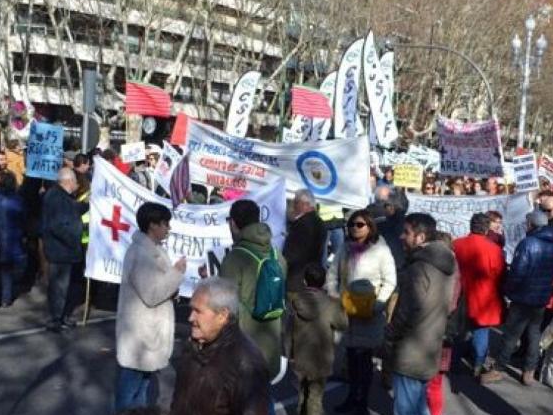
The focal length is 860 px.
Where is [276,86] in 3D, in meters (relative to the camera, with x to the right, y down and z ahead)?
(0.01, -5.76, 41.09)

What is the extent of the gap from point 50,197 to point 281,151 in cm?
245

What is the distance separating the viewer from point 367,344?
6.63 m

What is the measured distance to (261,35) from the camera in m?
32.7

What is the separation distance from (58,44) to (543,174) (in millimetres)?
15639

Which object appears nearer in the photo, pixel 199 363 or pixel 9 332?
pixel 199 363

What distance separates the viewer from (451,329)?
7.21 meters

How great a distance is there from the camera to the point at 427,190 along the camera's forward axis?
17.1m

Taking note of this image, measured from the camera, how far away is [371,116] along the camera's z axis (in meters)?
13.4

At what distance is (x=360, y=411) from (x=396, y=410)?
1528mm

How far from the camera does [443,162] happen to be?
45.0 ft

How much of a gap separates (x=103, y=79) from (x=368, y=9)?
31.3ft

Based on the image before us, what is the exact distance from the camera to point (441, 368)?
5.74 m

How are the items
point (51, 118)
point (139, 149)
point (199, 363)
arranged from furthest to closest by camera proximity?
point (51, 118) → point (139, 149) → point (199, 363)

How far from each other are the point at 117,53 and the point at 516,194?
21.8 m

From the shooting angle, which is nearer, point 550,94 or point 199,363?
point 199,363

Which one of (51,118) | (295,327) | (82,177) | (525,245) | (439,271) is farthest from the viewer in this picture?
(51,118)

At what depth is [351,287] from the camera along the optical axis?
262 inches

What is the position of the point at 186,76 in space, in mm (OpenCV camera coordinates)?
(-4794, -6987, 46150)

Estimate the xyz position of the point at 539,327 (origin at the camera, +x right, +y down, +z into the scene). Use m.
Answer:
(2.59, 1.18, 8.37)

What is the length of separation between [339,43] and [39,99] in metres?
19.1

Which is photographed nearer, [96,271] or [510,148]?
[96,271]

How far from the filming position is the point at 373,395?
7.40 metres
